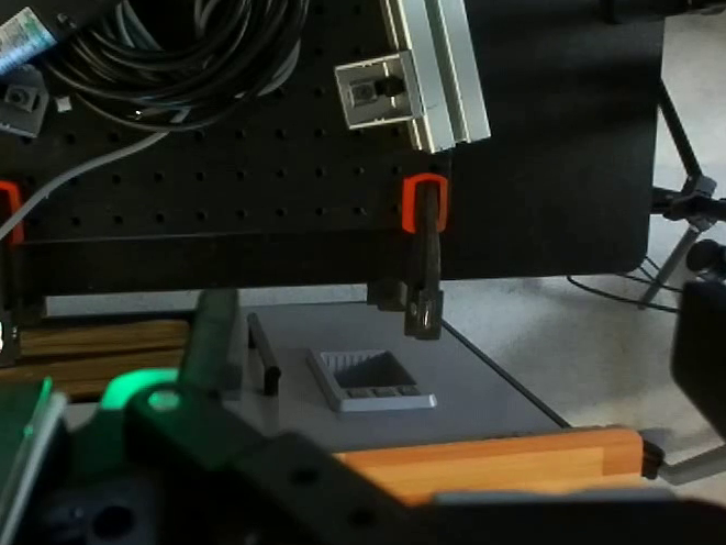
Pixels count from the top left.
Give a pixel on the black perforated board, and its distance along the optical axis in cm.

(222, 201), 58.2 centimetres

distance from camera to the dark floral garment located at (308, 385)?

I don't see a dark floral garment.

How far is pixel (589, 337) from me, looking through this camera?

146.0 centimetres from the camera.

